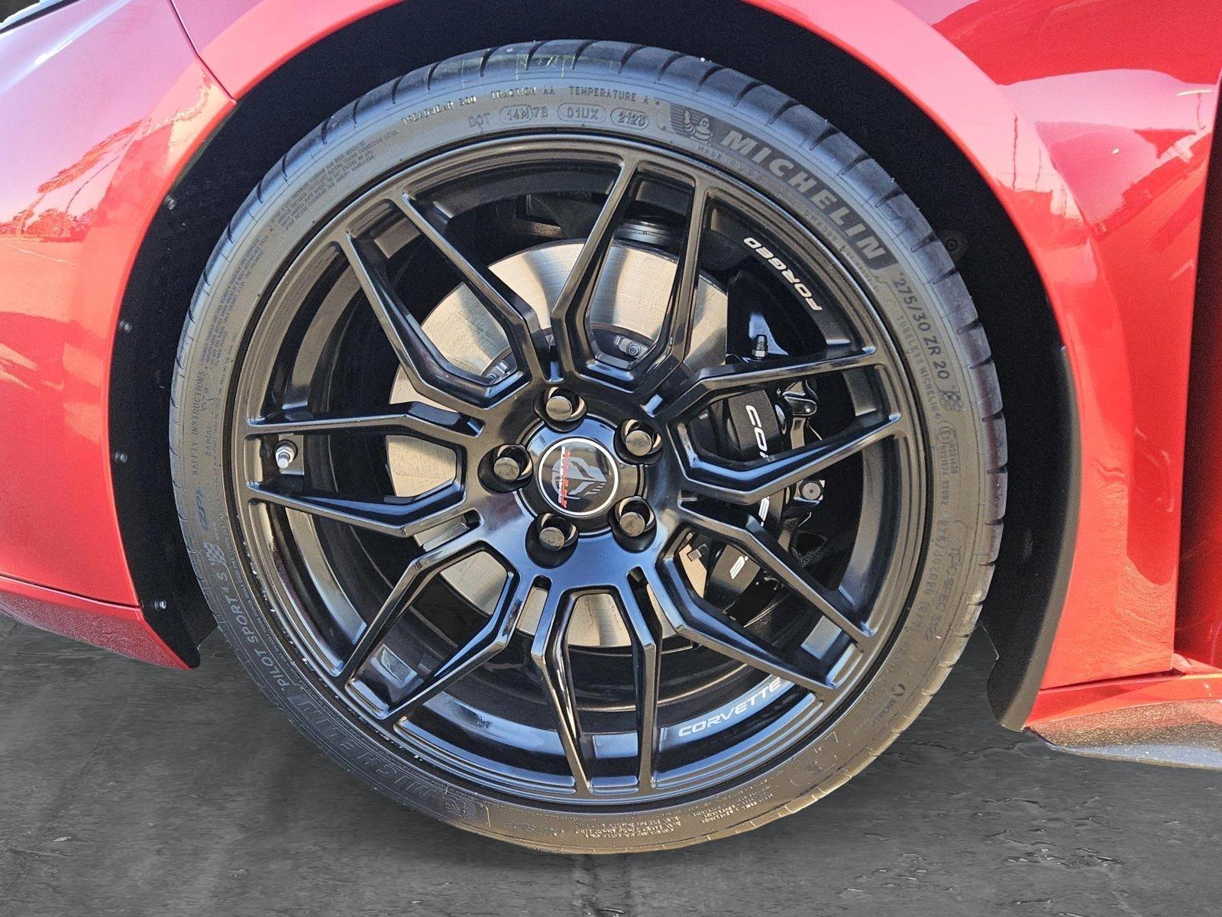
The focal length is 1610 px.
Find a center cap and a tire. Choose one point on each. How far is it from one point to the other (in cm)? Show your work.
Center cap: pixel (578, 476), depth ≈ 134.3 cm
Tire: pixel (745, 157), depth ≈ 123.7 cm
Offset across the image ≈ 27.8 cm
Depth offset = 134.3 − 123.7 = 10.6 cm
Total distance = √(offset across the image² + depth offset²) = √(27.8² + 10.6²) = 29.8 cm
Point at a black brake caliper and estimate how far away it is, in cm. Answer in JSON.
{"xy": [745, 445], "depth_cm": 139.1}
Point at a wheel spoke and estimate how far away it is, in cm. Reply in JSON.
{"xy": [374, 423], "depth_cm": 133.7}
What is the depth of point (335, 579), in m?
1.415
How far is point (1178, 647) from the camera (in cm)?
130.5
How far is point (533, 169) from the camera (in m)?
1.304
